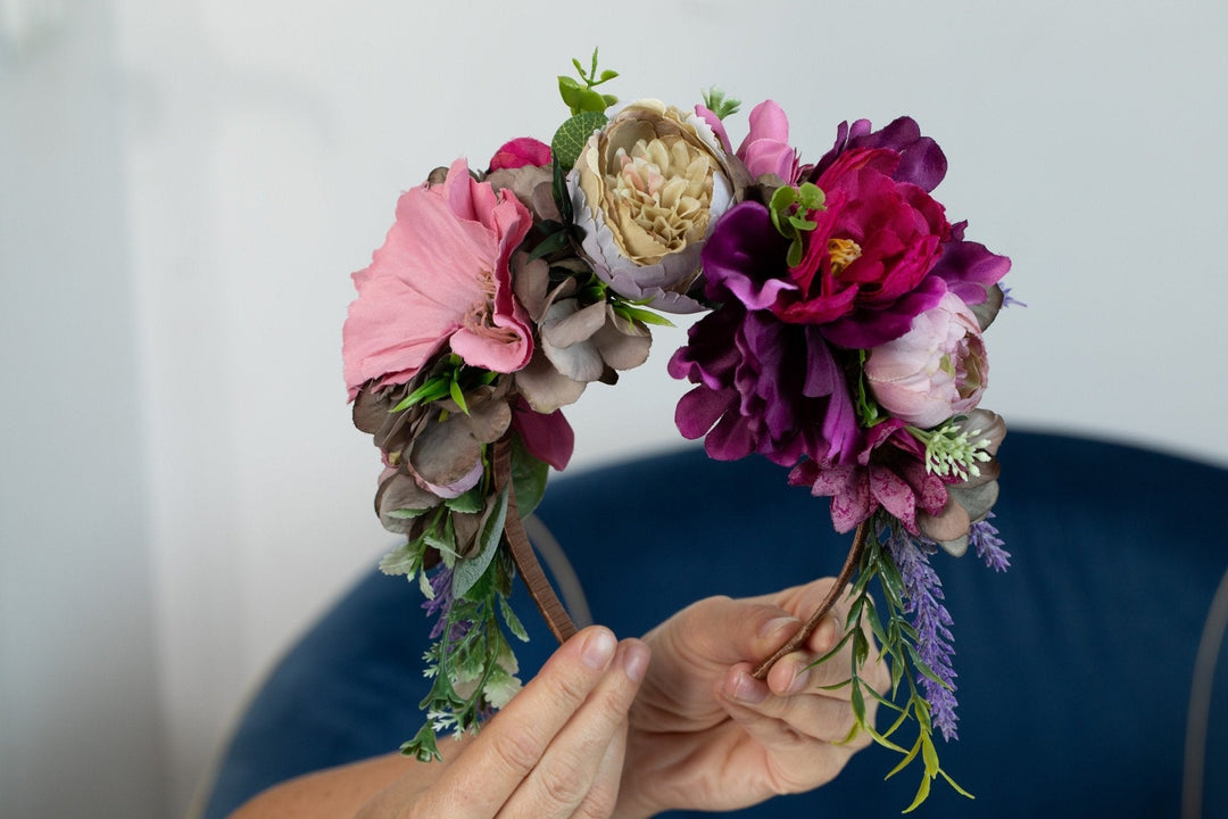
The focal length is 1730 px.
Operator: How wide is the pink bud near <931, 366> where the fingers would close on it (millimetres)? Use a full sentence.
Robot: The breadth of the pink bud near <931, 366> is about 46 mm.
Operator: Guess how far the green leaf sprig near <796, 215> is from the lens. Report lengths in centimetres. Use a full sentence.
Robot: The green leaf sprig near <796, 215> has a depth from the camera of 61.8 cm.
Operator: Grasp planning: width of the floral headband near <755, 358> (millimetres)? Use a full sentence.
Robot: The width across the floral headband near <755, 358> works out to 237 mm.
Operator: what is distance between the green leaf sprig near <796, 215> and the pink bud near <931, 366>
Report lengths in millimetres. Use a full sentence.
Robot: Going straight from the green leaf sprig near <796, 215> to the pink bud near <931, 366> covers 72 mm.
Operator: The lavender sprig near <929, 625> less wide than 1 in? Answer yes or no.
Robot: Yes.
